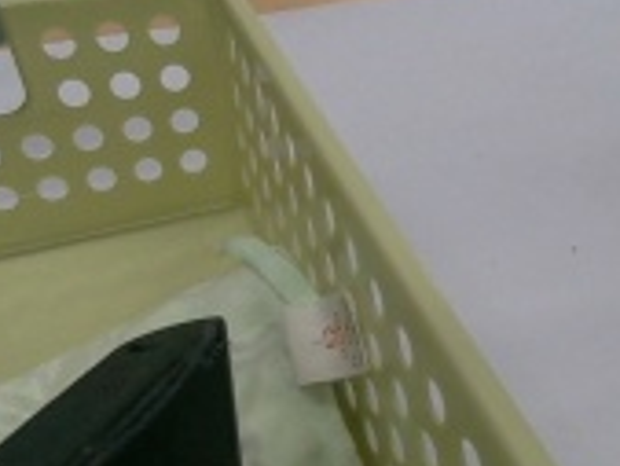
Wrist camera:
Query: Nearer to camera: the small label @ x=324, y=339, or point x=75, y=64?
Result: The small label @ x=324, y=339
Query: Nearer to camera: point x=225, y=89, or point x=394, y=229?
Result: Point x=394, y=229
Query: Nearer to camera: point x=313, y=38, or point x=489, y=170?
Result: Point x=489, y=170
